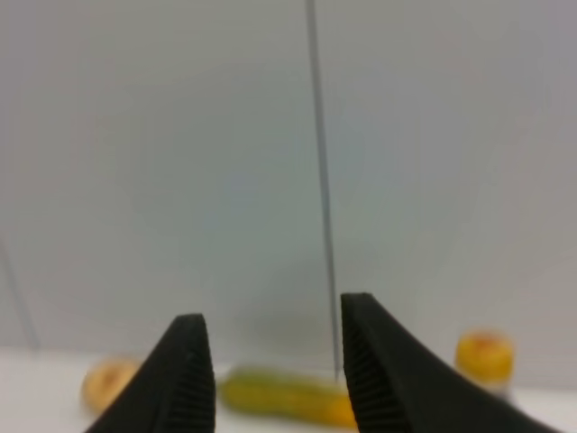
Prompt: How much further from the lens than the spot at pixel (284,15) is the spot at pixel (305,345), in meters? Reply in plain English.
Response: It's 0.144 m farther away.

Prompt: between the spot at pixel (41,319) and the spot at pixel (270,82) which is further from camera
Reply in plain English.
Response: That would be the spot at pixel (41,319).

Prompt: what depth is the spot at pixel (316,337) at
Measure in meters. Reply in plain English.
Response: 0.568 m from the camera.

